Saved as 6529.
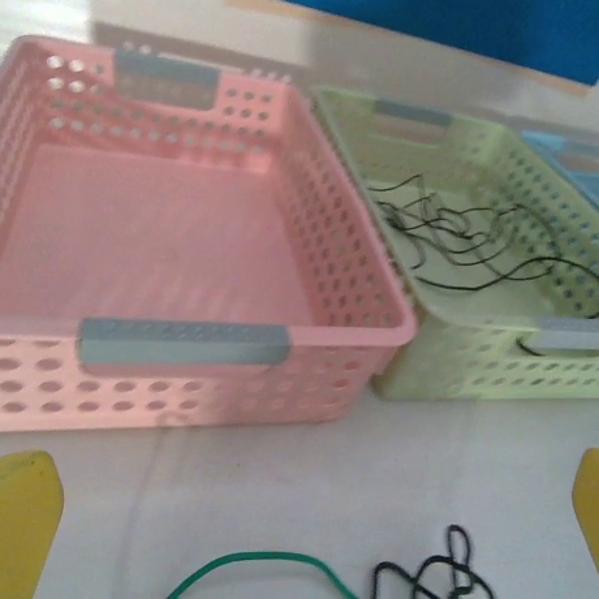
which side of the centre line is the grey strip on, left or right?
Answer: Left.
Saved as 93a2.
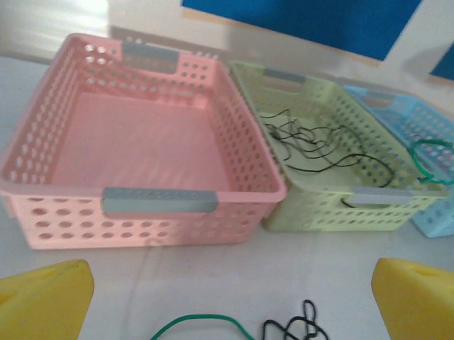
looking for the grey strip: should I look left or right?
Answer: Left.
